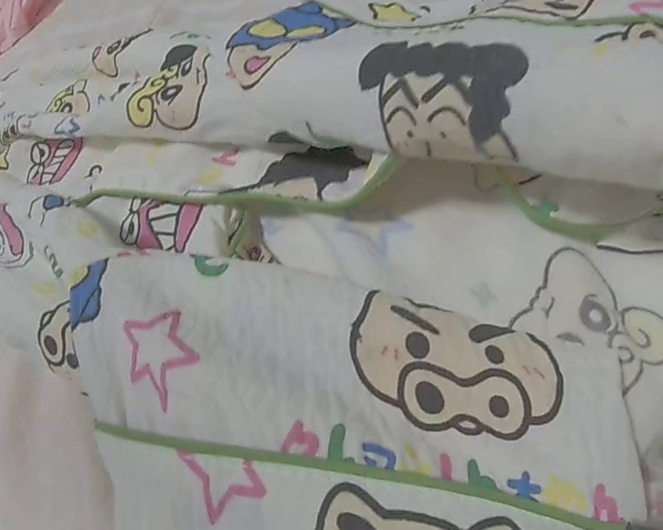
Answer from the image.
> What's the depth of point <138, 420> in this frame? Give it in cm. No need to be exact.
11cm
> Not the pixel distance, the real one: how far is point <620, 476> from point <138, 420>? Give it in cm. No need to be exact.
12cm
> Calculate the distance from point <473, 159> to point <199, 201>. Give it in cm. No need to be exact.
11cm
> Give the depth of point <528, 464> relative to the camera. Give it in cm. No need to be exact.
8cm
